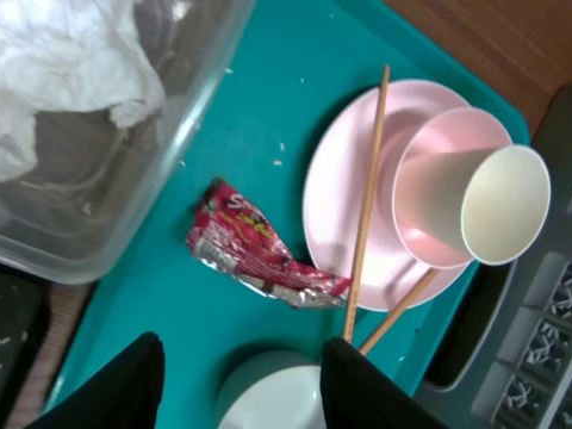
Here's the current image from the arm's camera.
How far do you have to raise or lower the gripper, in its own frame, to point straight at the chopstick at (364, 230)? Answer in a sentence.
The gripper's vertical error to the chopstick at (364, 230), expressed in its own frame, is 6.5 centimetres down.
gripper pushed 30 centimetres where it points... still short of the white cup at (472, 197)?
No.
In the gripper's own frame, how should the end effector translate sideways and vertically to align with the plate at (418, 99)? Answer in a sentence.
The in-plane displacement from the gripper axis to the plate at (418, 99) amounts to 13.6 centimetres to the right and 2.1 centimetres up.
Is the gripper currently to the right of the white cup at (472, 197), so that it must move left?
No.
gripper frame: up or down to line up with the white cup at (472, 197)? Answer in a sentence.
In the gripper's frame, pointing straight at the white cup at (472, 197) requires the gripper to move down.
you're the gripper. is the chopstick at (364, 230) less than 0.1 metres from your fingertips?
No.
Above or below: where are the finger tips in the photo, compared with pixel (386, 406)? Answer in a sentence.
The finger tips appear above pixel (386, 406) in the photo.
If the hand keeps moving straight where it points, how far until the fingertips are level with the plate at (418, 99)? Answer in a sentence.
To be level with the plate at (418, 99), the gripper must still advance 23.7 centimetres.
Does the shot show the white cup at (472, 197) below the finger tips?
No.
